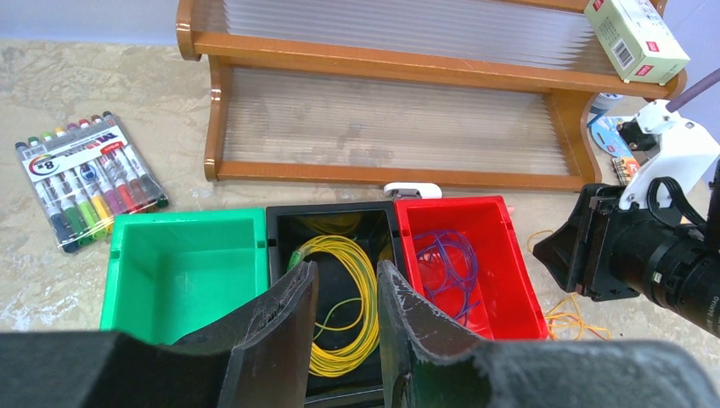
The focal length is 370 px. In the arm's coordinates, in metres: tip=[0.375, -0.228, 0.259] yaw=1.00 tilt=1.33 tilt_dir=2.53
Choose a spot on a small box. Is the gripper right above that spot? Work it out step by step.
Small box: at (649, 57)
Spot straight below the gripper: (311, 349)
Gap right in the picture ≈ 0.295 m
Gap up in the picture ≈ 0.246 m
Picture right, in the arm's axes = (cos(yaw), sin(yaw)) = (cos(1.00), sin(1.00)) = (0.540, 0.841)
Picture up, in the arm's axes = (-sin(yaw), cos(yaw)) = (-0.841, 0.540)
Move = gap right × picture right + gap up × picture up = 0.295 × (0.540, 0.841) + 0.246 × (-0.841, 0.540) = (-0.048, 0.381) m
Goal = tip + move = (0.375, -0.228) + (-0.048, 0.381) = (0.327, 0.153) m
Distance to move = √((-0.048)² + 0.381²) = 0.384 m
Lined up (within 0.02 m)? 0.384 ≥ 0.02, so no
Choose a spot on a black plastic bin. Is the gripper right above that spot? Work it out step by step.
Black plastic bin: at (363, 221)
Spot straight below the gripper: (311, 349)
Gap right in the picture ≈ 0.040 m
Gap up in the picture ≈ 0.115 m
Picture right, in the arm's axes = (cos(yaw), sin(yaw)) = (cos(1.00), sin(1.00)) = (0.540, 0.841)
Picture up, in the arm's axes = (-sin(yaw), cos(yaw)) = (-0.841, 0.540)
Move = gap right × picture right + gap up × picture up = 0.040 × (0.540, 0.841) + 0.115 × (-0.841, 0.540) = (-0.075, 0.096) m
Goal = tip + move = (0.375, -0.228) + (-0.075, 0.096) = (0.300, -0.132) m
Distance to move = √((-0.075)² + 0.096²) = 0.122 m
Lined up (within 0.02 m)? 0.122 ≥ 0.02, so no
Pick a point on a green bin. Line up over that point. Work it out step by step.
Green bin: at (188, 257)
Spot straight below the gripper: (311, 349)
Gap right in the picture ≈ -0.130 m
Gap up in the picture ≈ 0.083 m
Picture right, in the arm's axes = (cos(yaw), sin(yaw)) = (cos(1.00), sin(1.00)) = (0.540, 0.841)
Picture up, in the arm's axes = (-sin(yaw), cos(yaw)) = (-0.841, 0.540)
Move = gap right × picture right + gap up × picture up = -0.130 × (0.540, 0.841) + 0.083 × (-0.841, 0.540) = (-0.140, -0.065) m
Goal = tip + move = (0.375, -0.228) + (-0.140, -0.065) = (0.235, -0.293) m
Distance to move = √((-0.140)² + (-0.065)²) = 0.154 m
Lined up already (within 0.02 m)? 0.154 ≥ 0.02, so no
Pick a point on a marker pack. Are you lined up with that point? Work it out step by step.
Marker pack: at (88, 173)
Spot straight below the gripper: (311, 349)
Gap right in the picture ≈ -0.244 m
Gap up in the picture ≈ 0.160 m
Picture right, in the arm's axes = (cos(yaw), sin(yaw)) = (cos(1.00), sin(1.00)) = (0.540, 0.841)
Picture up, in the arm's axes = (-sin(yaw), cos(yaw)) = (-0.841, 0.540)
Move = gap right × picture right + gap up × picture up = -0.244 × (0.540, 0.841) + 0.160 × (-0.841, 0.540) = (-0.266, -0.119) m
Goal = tip + move = (0.375, -0.228) + (-0.266, -0.119) = (0.109, -0.347) m
Distance to move = √((-0.266)² + (-0.119)²) = 0.291 m
Lined up (within 0.02 m)? 0.291 ≥ 0.02, so no
